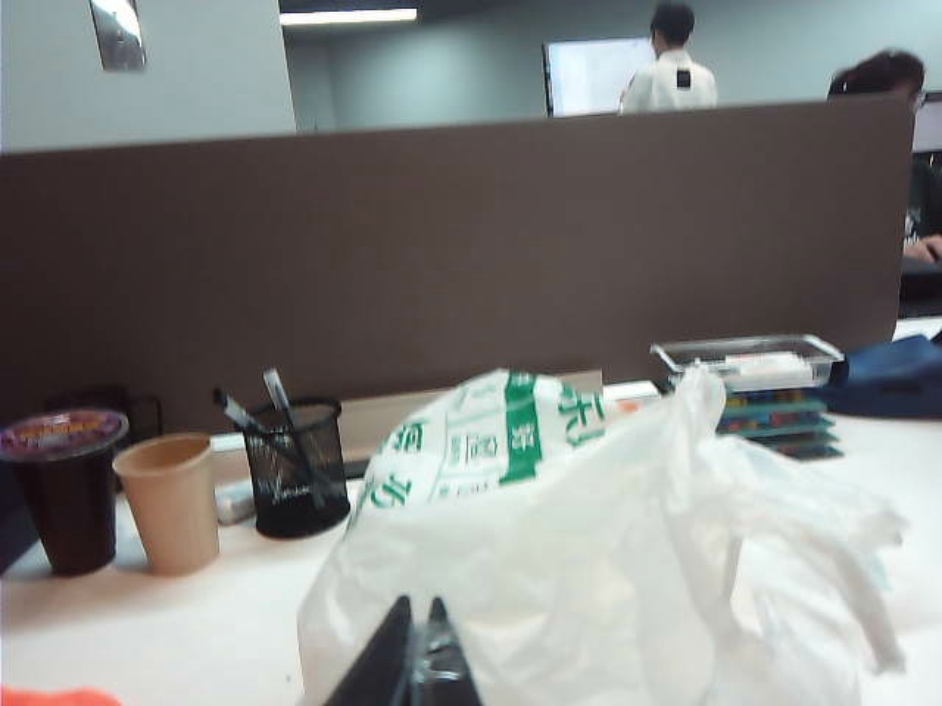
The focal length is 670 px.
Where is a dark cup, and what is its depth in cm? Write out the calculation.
Location: (302, 500)
Edges: (250, 473), (341, 462)
Size in pixels = sqrt((341 - 250)^2 + (473 - 462)^2) = 92 px
Actual size: about 7.6 cm
Distance from the camera = focal length * actual size / size in pixels = 670 * 7.6 / 92 = 55.3 cm
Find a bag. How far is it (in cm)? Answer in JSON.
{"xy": [577, 528], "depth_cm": 33.4}
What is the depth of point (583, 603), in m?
0.326
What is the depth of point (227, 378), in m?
0.749
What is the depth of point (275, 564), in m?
0.535
